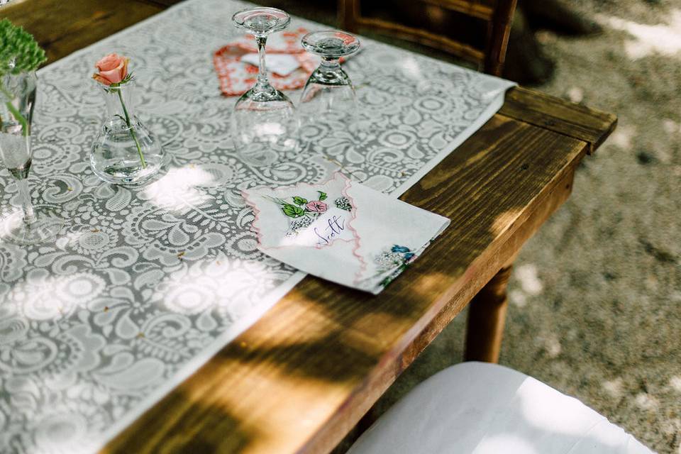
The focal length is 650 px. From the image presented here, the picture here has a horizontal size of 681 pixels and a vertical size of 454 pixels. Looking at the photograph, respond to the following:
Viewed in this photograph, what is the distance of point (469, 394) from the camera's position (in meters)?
1.01

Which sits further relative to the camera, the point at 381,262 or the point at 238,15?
the point at 238,15

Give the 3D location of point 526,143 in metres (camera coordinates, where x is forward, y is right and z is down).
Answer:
(1.14, 0.33, -0.15)

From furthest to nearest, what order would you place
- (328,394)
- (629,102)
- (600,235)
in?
(629,102), (600,235), (328,394)

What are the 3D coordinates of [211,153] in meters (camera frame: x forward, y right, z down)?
(1.12, -0.22, -0.13)

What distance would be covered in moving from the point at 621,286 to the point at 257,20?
1473 millimetres

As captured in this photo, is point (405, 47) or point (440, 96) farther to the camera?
point (405, 47)

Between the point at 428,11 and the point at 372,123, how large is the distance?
1921 mm

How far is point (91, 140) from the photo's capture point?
115 cm

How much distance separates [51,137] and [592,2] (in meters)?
3.08

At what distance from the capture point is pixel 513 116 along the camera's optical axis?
3.99ft

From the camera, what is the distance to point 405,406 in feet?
3.29

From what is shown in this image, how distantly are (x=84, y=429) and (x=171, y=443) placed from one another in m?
0.10

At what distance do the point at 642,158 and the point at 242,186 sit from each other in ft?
6.46

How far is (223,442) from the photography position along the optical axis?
69 cm

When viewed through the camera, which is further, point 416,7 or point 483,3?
point 416,7

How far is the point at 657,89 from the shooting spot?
2.87m

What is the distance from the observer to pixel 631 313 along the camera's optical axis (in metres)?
1.91

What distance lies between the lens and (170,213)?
99cm

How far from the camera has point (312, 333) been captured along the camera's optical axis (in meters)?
0.81

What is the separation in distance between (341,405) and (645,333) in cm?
143

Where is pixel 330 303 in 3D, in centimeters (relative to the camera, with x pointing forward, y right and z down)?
(85, -1, 10)

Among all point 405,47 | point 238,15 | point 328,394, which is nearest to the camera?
point 328,394
